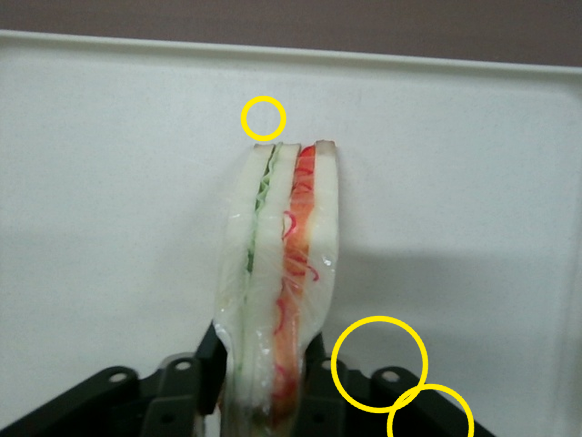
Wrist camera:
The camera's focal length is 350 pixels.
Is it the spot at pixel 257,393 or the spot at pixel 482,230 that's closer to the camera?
The spot at pixel 257,393
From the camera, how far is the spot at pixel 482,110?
19.0 cm
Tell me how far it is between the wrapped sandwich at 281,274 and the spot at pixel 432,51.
14.9 cm
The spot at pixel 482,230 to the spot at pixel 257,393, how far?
15.0 cm
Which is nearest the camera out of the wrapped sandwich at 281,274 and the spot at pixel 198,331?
The wrapped sandwich at 281,274
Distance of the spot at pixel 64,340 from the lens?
21.5 cm
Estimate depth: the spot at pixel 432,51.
19.0 cm
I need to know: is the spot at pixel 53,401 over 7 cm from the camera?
Yes
